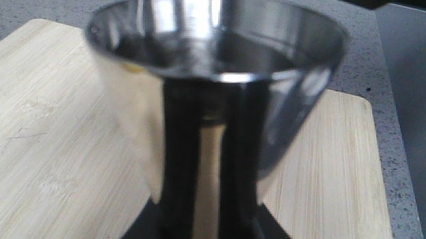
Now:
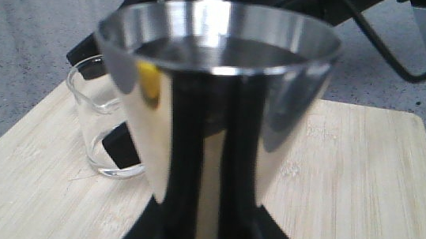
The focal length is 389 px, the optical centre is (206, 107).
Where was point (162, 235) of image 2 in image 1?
on the gripper
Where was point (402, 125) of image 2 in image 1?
[352, 108]
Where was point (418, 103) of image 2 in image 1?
[368, 89]
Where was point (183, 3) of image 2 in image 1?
moved
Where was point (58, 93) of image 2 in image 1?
[2, 46]
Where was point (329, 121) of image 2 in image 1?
hidden
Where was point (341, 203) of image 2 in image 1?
[287, 177]
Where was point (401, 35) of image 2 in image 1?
[359, 24]
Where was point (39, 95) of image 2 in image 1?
out of view
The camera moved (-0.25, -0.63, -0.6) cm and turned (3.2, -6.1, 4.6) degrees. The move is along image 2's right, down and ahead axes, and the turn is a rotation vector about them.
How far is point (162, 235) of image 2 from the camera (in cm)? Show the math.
In image 1: it moves with the camera, so can't triangulate
Estimated depth: about 8.4 cm
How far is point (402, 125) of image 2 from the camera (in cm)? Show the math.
In image 1: (352, 108)
Lens distortion: small
With the camera's turn undone = (352, 108) rotated by (-3.2, 6.1, -4.6) degrees = (402, 116)
Shift in y = 116 - 125 = -9 px, too small to triangulate
Estimated depth: about 28.0 cm
